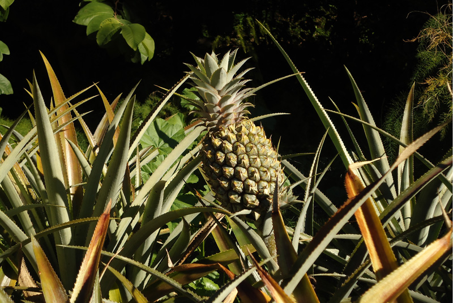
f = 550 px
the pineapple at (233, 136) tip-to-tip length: 27 cm.
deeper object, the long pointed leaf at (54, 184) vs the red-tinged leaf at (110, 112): The red-tinged leaf.
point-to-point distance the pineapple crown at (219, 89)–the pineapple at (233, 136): 11 cm.
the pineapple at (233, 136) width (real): 11 cm.
